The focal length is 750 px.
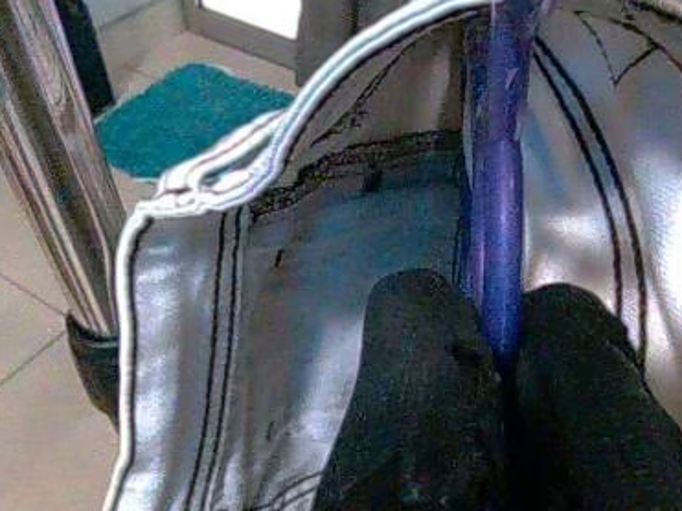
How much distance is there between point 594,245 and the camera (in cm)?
12.0

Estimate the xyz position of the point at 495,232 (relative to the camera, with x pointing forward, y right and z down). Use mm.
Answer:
(87, 19, -3)

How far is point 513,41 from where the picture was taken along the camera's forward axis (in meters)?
0.08

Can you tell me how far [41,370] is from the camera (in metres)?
1.07

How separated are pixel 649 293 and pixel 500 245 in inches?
1.64

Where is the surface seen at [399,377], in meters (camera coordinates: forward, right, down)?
(0.069, 0.006, 0.011)

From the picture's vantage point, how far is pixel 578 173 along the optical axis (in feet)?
0.38

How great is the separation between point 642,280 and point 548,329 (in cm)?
4.4

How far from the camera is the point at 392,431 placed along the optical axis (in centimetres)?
6.4

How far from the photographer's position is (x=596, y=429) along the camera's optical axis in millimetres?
64

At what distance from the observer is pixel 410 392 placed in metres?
0.07

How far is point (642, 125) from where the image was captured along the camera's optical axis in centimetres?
10.1

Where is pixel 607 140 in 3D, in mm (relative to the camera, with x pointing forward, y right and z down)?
(109, 41, -18)

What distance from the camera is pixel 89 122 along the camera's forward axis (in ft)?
0.45
